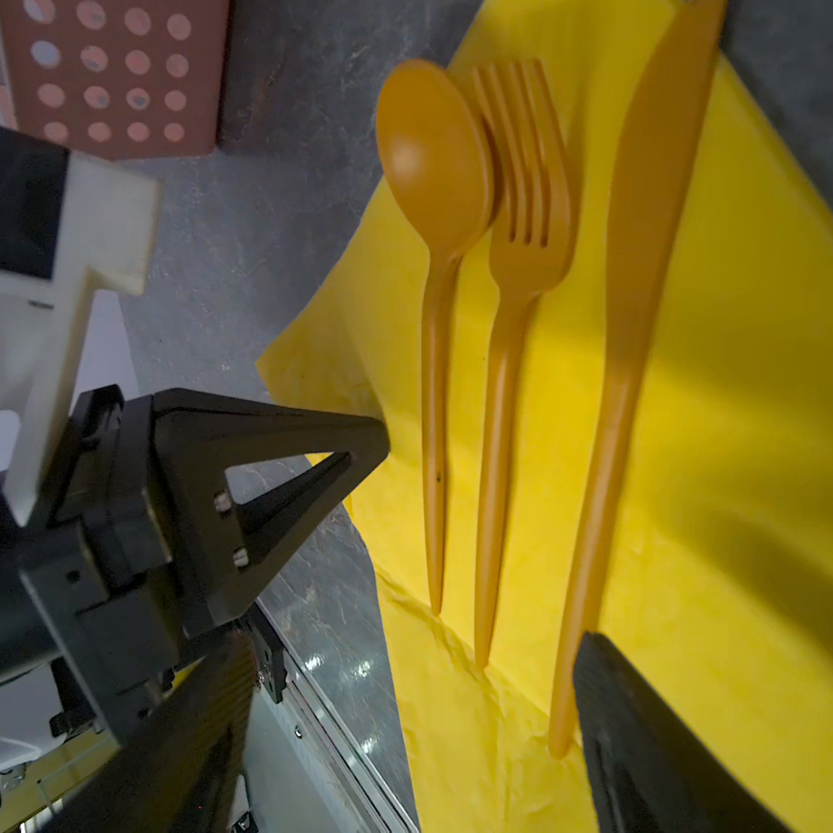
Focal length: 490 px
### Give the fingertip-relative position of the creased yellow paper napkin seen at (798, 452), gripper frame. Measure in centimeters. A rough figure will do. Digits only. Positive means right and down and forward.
7, -4, 1

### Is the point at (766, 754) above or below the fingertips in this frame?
below

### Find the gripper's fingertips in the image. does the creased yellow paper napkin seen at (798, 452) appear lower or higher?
higher

